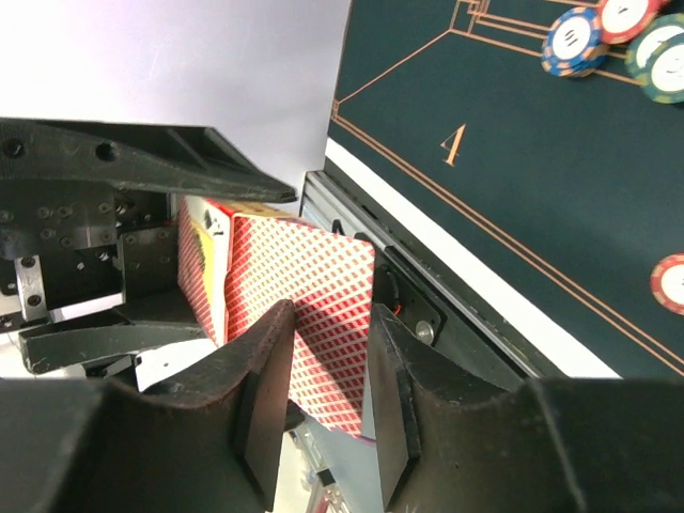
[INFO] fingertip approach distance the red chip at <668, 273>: 3.5 in
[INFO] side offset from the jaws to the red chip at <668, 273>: Right by 8.8 in
